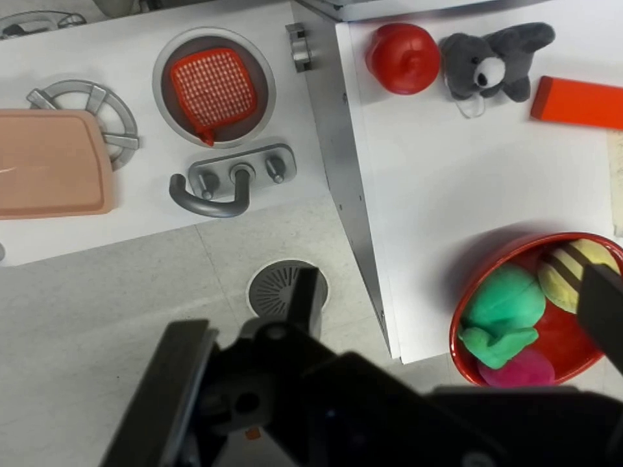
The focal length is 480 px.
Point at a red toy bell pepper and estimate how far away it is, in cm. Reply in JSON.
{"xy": [404, 58], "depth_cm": 27.0}
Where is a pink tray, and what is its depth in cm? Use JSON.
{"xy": [28, 161], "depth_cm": 62.0}
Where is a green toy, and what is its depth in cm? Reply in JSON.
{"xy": [506, 298], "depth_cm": 36.2}
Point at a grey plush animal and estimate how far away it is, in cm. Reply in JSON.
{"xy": [477, 64], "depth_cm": 29.1}
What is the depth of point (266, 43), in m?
0.644
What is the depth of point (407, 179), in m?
0.357
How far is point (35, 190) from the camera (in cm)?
63.8
